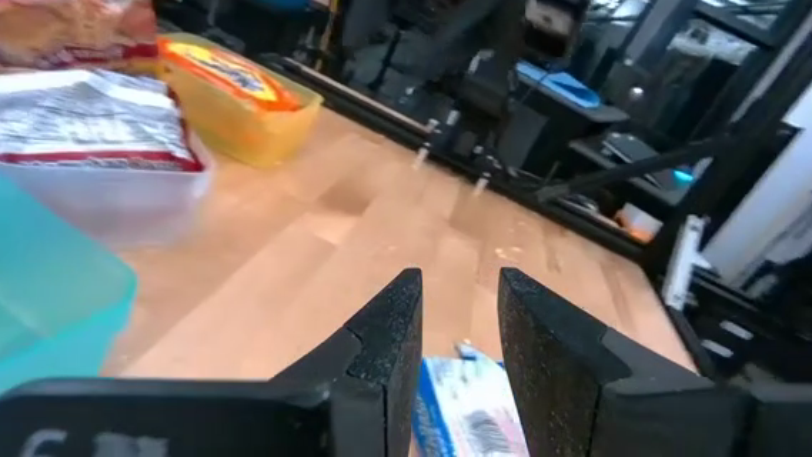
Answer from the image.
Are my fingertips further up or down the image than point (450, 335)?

up

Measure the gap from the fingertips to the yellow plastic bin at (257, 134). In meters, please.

about 0.407 m

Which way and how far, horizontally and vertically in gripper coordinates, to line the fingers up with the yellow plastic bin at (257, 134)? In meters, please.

0.172 m to the left and 0.038 m down

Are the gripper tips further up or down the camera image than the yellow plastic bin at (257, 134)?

down

